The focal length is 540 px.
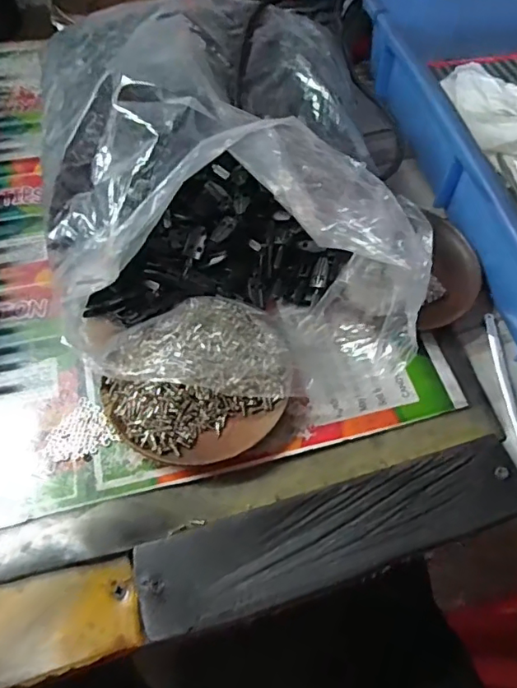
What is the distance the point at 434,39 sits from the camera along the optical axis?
526 mm

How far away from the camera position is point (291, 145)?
292 millimetres

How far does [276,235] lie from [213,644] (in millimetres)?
313

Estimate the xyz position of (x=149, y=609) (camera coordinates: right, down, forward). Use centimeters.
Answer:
(-5.5, 13.5, 28.1)

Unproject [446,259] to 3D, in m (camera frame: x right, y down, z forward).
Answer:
(0.142, -0.064, 0.394)

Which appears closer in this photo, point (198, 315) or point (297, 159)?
point (297, 159)

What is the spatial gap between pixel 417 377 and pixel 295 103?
21.1cm

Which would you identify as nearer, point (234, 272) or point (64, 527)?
point (64, 527)

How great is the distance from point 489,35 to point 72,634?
24.75 inches

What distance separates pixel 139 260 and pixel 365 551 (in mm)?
229

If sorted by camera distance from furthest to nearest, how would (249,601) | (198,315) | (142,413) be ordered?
(198,315) → (142,413) → (249,601)

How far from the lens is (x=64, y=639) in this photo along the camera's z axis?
0.278 meters

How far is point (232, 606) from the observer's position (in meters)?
0.282

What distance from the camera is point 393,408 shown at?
34.8 cm

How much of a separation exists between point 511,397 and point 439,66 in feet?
1.200

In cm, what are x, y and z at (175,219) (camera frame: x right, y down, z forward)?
(-5.6, -8.6, 36.9)

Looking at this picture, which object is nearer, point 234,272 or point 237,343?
point 237,343

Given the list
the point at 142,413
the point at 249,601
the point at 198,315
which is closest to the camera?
the point at 249,601

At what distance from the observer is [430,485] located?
0.314 m

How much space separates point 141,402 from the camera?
322mm

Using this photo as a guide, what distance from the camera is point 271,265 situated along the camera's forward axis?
0.380 meters

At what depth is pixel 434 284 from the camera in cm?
37.8

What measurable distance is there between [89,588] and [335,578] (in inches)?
5.12
